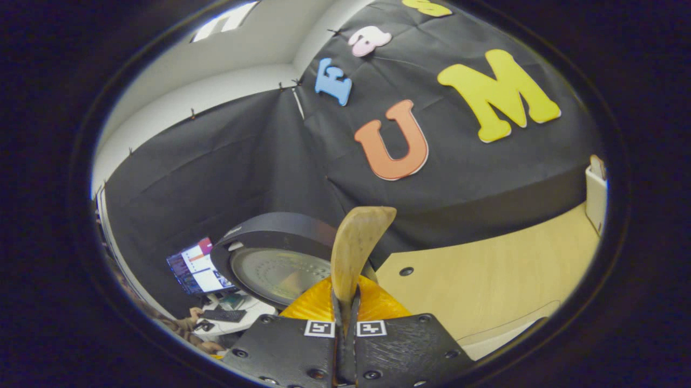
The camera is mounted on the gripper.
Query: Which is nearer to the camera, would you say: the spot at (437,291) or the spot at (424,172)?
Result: spot at (437,291)
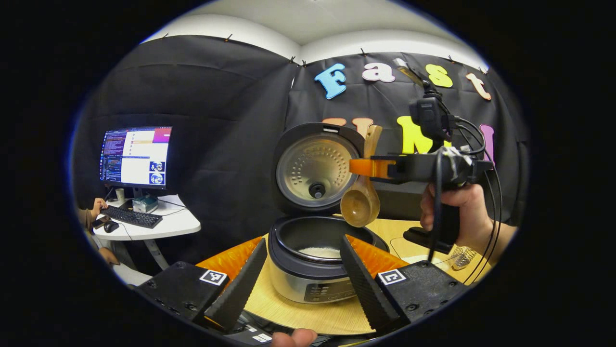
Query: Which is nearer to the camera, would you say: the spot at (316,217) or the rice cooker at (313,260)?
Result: rice cooker at (313,260)
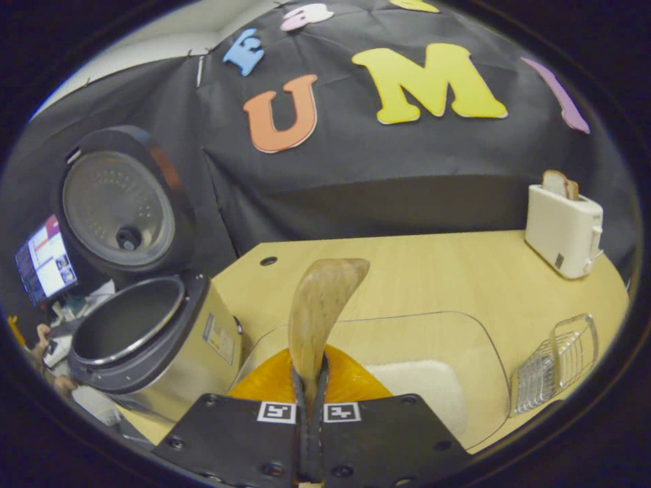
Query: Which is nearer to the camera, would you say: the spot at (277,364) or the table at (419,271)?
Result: spot at (277,364)
